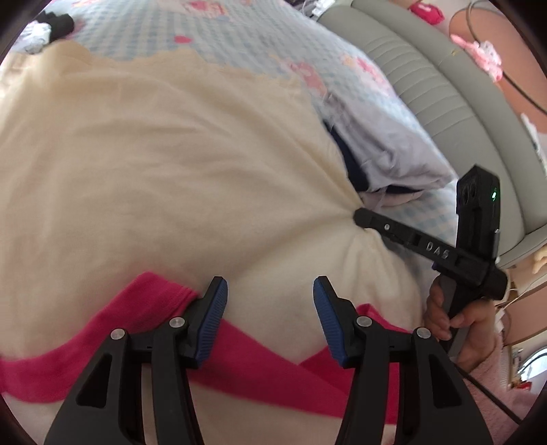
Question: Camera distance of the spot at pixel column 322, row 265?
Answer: 14.5 centimeters

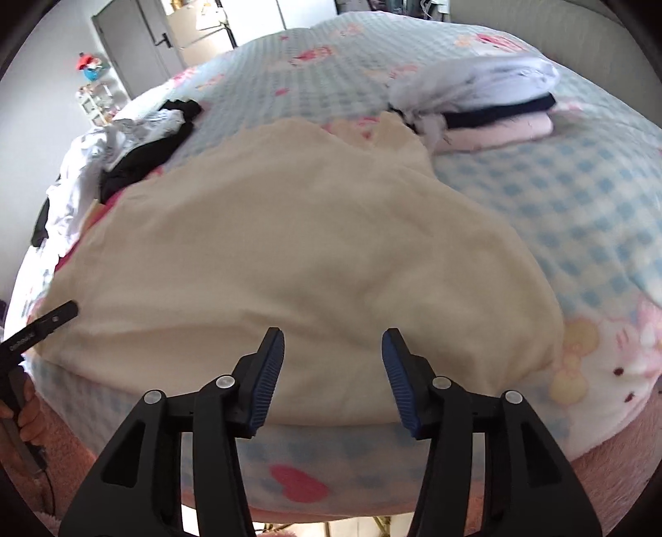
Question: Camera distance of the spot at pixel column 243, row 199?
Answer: 19.1 centimeters

